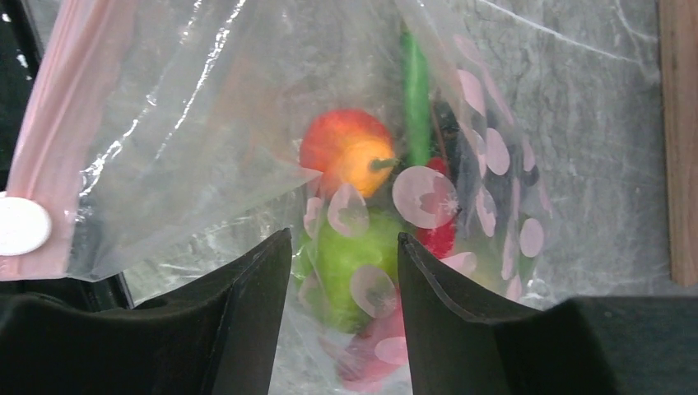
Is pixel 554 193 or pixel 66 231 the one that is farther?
pixel 554 193

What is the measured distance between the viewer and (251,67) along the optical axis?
0.218 metres

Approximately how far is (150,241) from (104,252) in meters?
0.028

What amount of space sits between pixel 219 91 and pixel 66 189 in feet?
0.346

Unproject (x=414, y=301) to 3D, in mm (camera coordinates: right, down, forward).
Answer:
(17, 30, 101)

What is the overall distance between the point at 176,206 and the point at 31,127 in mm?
82

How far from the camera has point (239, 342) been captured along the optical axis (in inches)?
3.35

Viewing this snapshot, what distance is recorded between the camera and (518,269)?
225mm

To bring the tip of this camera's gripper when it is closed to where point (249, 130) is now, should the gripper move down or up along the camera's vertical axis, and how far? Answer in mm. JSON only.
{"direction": "up", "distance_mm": 60}

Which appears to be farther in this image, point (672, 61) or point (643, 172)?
point (643, 172)

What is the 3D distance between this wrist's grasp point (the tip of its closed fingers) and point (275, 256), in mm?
36

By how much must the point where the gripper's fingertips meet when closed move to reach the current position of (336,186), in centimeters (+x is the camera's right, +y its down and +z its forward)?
(-0.4, -2.3, 3.4)

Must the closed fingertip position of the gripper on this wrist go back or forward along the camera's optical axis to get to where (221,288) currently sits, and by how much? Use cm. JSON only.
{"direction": "back", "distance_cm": 6.3}

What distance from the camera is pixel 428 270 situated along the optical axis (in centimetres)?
9.9

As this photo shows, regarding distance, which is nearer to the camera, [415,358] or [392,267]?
[415,358]

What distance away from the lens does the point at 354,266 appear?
0.599 ft

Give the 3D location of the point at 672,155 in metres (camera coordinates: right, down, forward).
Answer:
(0.288, -0.037, 0.321)

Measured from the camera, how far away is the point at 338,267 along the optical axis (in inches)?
7.28

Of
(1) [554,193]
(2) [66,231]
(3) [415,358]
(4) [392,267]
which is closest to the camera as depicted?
(3) [415,358]

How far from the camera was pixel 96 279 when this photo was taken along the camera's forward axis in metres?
0.228

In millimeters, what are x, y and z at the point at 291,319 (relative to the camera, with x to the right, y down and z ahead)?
(-49, 96, 276)

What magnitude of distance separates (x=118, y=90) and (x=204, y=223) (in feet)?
0.304

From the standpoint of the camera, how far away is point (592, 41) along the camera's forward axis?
0.274 m

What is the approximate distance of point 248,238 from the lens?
0.248 m

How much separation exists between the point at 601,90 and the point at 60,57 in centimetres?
37.1

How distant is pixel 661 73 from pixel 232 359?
38.7 centimetres

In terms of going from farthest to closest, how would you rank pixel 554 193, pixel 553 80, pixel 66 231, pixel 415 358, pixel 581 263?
pixel 581 263 → pixel 554 193 → pixel 553 80 → pixel 66 231 → pixel 415 358
